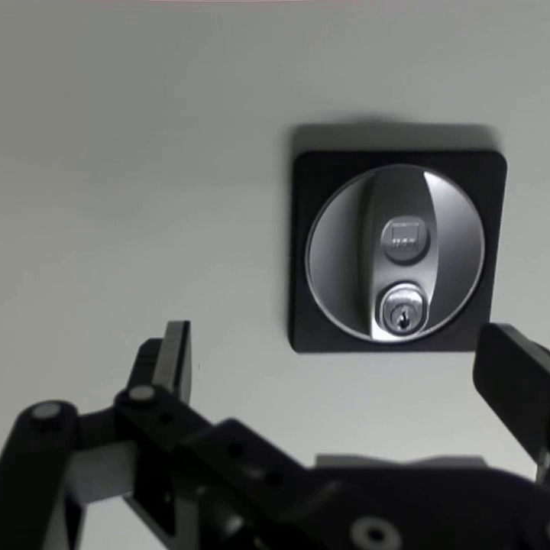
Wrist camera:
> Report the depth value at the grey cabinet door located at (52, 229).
Around 21.6 centimeters
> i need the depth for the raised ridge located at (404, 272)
Around 20.8 centimeters
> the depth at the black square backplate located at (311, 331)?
Around 22.4 centimeters
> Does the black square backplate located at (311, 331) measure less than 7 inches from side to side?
Yes
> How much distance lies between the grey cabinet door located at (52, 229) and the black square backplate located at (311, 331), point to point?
Around 11.7 centimeters
